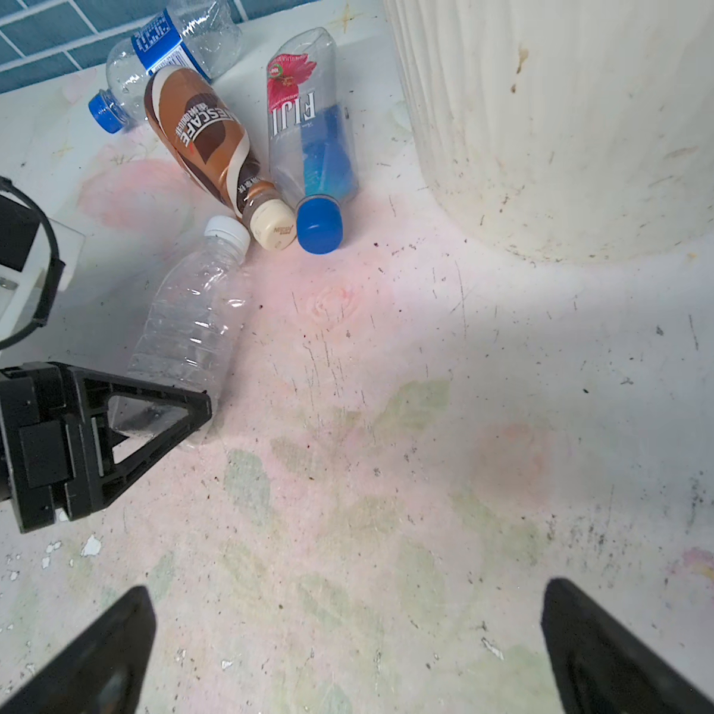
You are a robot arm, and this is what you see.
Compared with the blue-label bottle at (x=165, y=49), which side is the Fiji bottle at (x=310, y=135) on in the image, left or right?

Right

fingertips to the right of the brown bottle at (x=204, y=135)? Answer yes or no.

Yes

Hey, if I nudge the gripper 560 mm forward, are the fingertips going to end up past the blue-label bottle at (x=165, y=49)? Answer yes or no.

Yes

